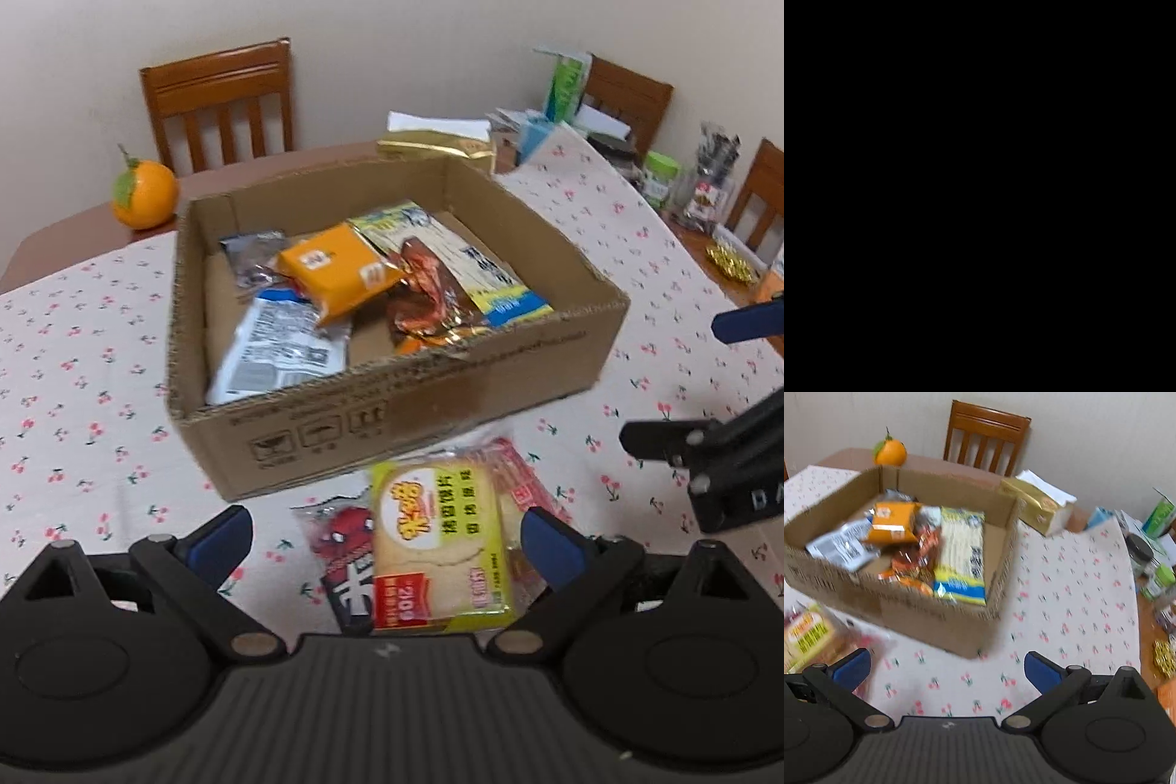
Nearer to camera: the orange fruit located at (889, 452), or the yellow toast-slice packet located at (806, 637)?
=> the yellow toast-slice packet
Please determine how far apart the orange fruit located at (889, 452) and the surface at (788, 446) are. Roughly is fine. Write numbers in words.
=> one thousand six hundred twenty-six millimetres
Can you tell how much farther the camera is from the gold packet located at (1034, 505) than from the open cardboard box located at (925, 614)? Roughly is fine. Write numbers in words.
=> two hundred fourteen millimetres
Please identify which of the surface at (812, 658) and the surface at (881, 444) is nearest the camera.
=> the surface at (812, 658)
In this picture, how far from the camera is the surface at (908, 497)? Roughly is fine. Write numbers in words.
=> three hundred sixty-two millimetres
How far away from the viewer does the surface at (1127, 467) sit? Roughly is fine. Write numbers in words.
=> nine hundred sixty-one millimetres
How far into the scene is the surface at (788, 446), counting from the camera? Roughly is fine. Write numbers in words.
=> one thousand one hundred thirty-five millimetres
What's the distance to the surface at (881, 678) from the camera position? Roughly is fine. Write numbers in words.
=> two hundred four millimetres
